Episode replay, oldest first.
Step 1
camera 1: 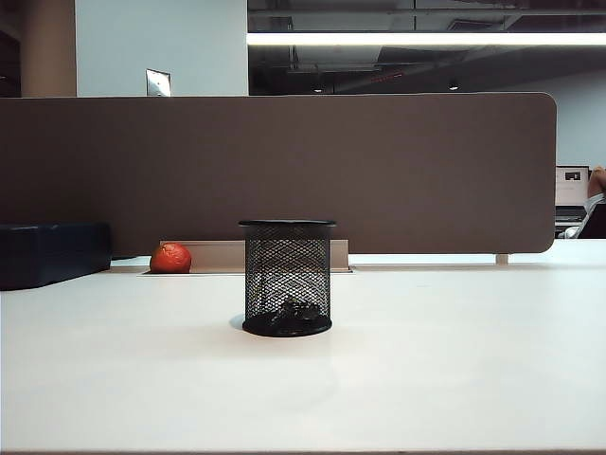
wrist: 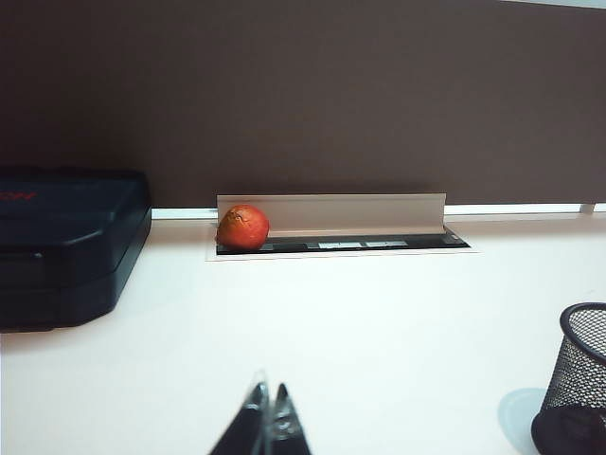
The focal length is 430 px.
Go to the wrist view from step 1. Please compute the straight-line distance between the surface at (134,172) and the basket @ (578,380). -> 57.5 cm
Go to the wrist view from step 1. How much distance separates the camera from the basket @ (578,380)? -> 28.2 cm
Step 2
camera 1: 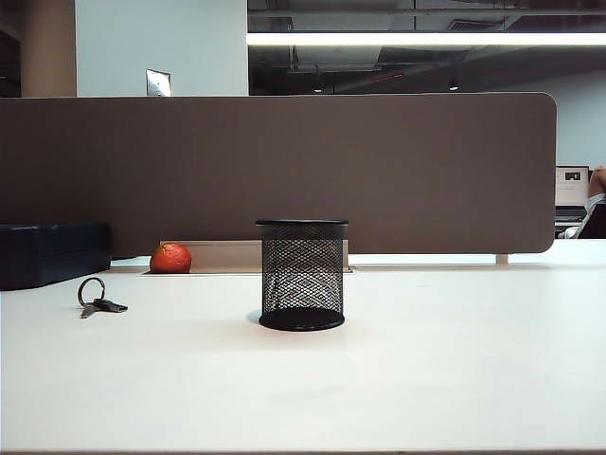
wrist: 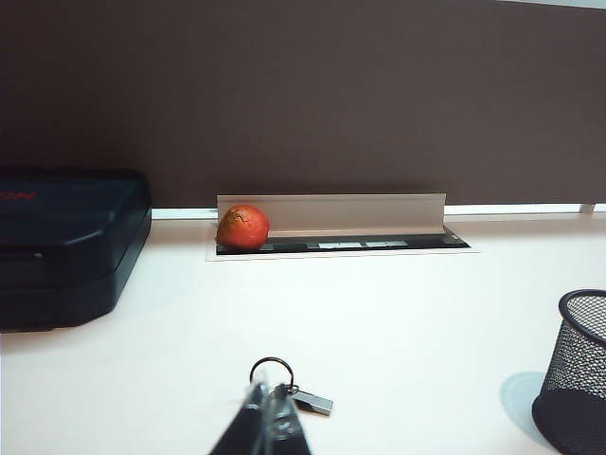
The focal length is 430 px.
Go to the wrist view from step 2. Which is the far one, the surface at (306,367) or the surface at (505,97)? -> The surface at (505,97)
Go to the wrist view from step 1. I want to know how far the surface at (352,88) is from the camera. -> 64.7 cm
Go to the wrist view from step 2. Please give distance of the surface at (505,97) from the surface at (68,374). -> 69.5 cm
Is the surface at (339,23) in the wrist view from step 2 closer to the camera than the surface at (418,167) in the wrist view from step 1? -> Yes
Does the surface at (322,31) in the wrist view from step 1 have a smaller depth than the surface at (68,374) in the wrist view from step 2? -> No
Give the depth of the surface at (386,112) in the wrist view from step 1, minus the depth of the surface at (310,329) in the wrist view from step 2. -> 23.7 cm
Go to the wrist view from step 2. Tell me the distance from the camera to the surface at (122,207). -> 49.2 cm
